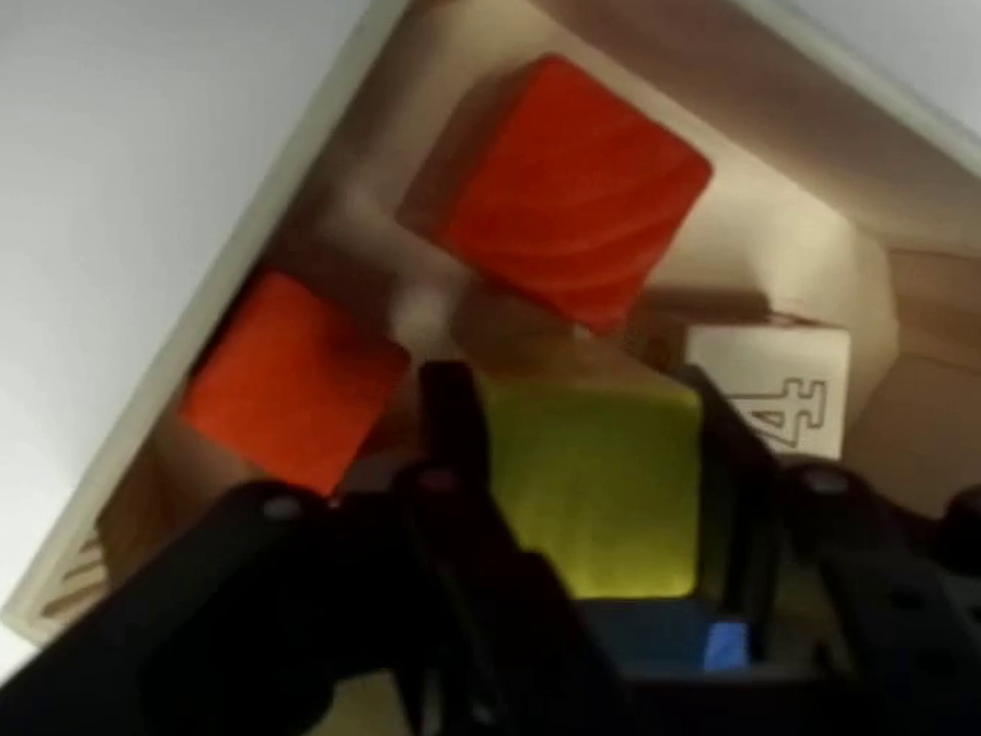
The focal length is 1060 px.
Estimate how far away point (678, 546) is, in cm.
14.6
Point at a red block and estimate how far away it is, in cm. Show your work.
Position in the image: (302, 372)
Opposite edges: (249, 459), (340, 310)
Apparent size = √((340 - 249)² + (459 - 310)²) = 175 px
Real size ≈ 2.9 cm
Depth = focal length × real size / apparent size = 1060 × 2.9 / 175 = 17.6 cm
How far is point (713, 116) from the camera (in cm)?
20.4
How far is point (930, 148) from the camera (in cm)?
15.7
